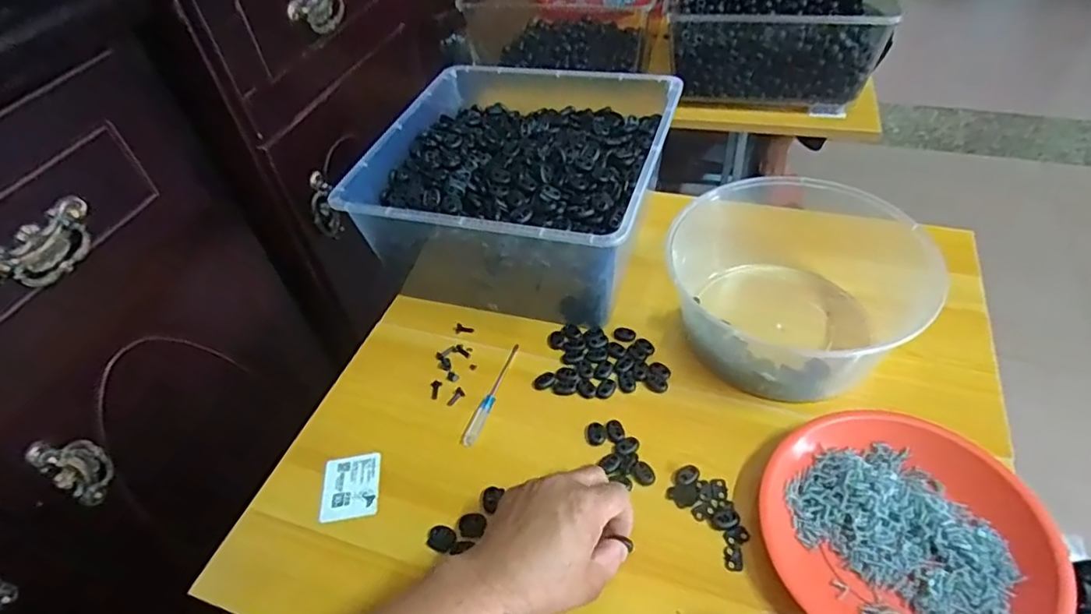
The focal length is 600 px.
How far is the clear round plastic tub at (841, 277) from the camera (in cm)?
56.7
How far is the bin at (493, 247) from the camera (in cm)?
68.3
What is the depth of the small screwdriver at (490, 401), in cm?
57.3
